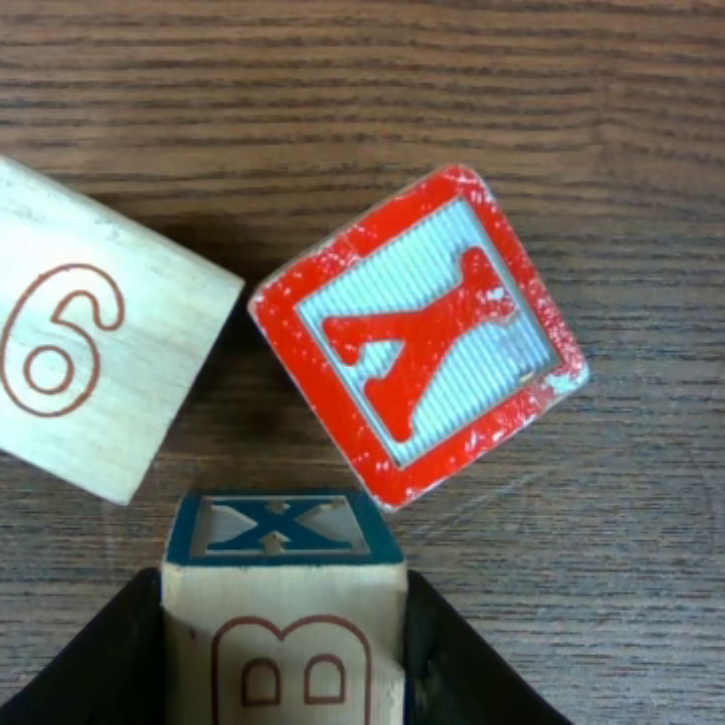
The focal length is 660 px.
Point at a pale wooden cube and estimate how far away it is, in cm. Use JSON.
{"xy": [75, 311], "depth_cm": 7.2}
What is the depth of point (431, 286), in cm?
7.4
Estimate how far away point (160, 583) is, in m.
0.086
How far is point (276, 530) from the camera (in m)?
0.088
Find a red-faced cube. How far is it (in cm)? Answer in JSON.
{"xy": [411, 323], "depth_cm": 7.4}
